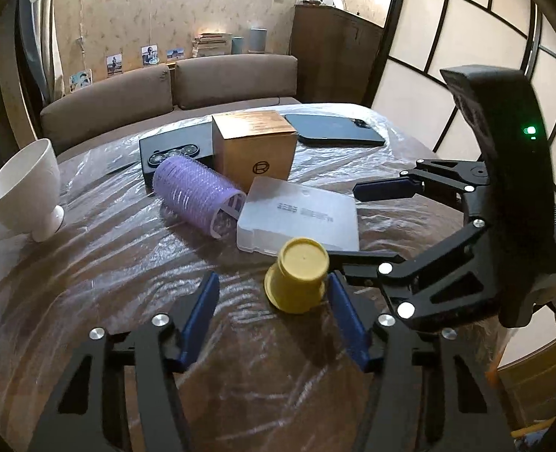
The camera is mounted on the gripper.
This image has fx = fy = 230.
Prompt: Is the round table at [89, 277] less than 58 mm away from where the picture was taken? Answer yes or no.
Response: No

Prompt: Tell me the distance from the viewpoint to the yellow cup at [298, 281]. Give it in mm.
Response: 102

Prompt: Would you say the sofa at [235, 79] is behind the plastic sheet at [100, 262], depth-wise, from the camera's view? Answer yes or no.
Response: Yes

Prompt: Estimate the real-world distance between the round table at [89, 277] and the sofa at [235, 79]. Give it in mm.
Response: 1586

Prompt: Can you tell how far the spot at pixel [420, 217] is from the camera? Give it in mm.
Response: 206

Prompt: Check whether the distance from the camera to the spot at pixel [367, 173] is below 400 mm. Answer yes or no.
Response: Yes

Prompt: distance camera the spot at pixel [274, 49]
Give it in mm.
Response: 1476

